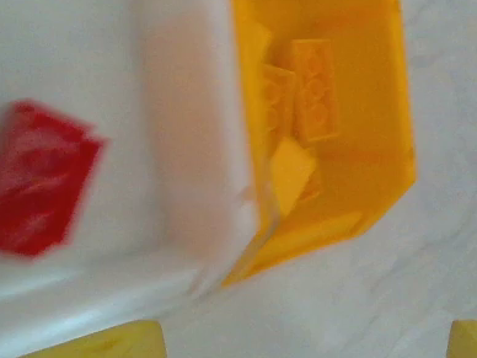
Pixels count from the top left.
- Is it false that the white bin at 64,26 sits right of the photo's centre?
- yes
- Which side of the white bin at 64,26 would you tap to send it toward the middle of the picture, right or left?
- left
